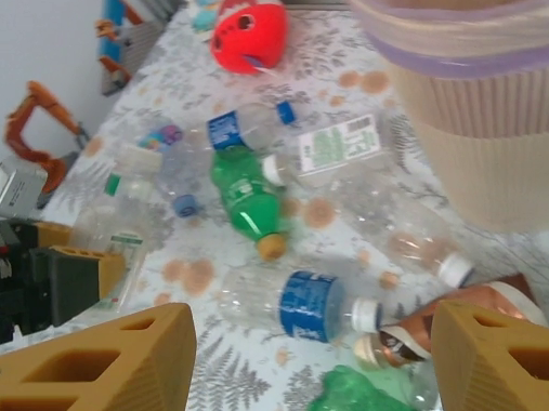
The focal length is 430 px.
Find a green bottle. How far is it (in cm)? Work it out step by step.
Location: (250, 200)
Opposite edges: (228, 213), (275, 191)
Span in the image = √((275 − 228)² + (213 − 191)²) = 52 px
True span ≈ 6.0 cm
Distance = focal length × true span / span in the image = 430 × 6.0 / 52 = 49.6 cm
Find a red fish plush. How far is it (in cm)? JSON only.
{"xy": [248, 41], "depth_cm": 59.8}
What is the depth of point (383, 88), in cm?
55.9
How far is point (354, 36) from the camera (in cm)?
62.8
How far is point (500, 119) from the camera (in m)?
0.221
